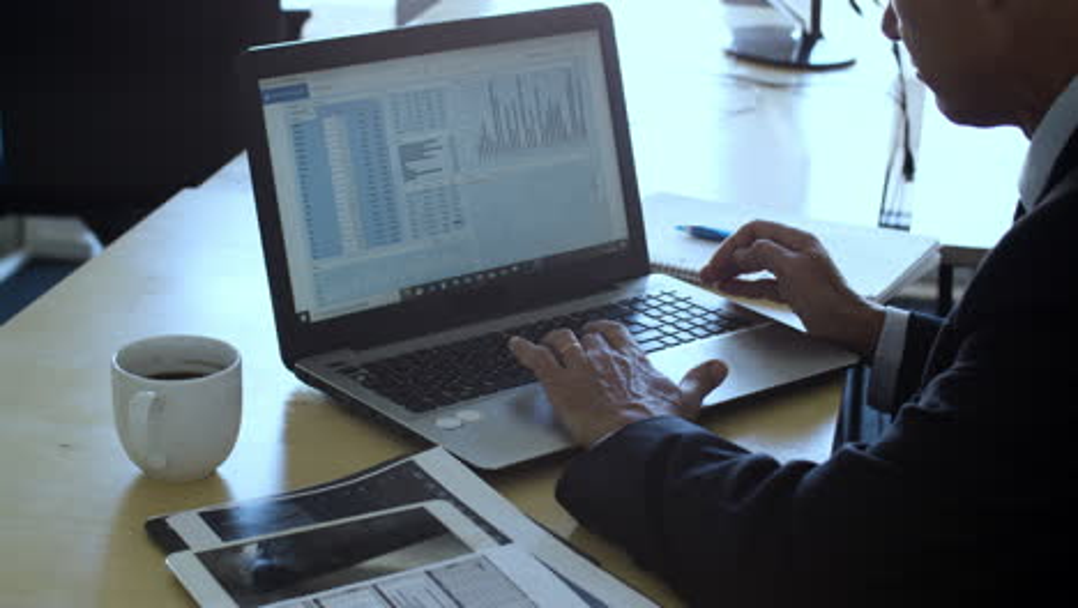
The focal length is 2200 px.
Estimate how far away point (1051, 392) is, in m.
1.36
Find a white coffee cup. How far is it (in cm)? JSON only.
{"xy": [178, 404], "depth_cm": 153.5}
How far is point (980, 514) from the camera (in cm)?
136.0
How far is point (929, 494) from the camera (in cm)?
137.2
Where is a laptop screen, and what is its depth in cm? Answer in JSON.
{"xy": [443, 173], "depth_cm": 177.2}
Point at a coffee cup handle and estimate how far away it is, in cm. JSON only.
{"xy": [146, 427], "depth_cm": 152.7}
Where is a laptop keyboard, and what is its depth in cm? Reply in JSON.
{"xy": [503, 369], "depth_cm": 170.7}
